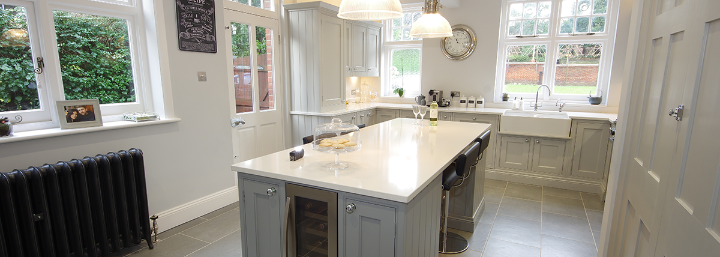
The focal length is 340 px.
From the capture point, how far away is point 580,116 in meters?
4.03

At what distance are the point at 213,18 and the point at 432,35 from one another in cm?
198

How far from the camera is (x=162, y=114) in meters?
2.91

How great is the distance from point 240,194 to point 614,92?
4.58 meters

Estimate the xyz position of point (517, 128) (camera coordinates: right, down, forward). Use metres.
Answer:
(1.99, 0.00, 4.34)

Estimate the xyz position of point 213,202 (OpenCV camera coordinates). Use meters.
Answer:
(-1.45, 0.73, 3.38)

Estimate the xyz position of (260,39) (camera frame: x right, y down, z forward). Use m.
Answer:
(-1.15, -1.02, 3.94)

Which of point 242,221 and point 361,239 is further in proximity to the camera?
point 242,221

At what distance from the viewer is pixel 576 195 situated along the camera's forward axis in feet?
13.1

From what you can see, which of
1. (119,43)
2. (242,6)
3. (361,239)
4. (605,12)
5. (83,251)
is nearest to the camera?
(361,239)

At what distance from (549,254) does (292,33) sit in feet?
11.6

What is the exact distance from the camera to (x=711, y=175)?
889 mm

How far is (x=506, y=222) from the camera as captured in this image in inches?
126

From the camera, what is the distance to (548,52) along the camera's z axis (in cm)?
472

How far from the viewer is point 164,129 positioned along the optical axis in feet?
9.46

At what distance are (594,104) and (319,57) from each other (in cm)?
358

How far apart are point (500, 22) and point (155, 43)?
4.21 metres

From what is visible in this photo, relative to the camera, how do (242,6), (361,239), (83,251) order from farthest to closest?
(242,6)
(83,251)
(361,239)

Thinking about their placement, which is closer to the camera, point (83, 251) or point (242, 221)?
point (242, 221)

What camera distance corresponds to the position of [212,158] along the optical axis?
3.34m

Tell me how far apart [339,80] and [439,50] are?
1.68 meters

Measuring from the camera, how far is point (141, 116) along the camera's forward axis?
2.73m

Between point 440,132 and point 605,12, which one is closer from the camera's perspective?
point 440,132
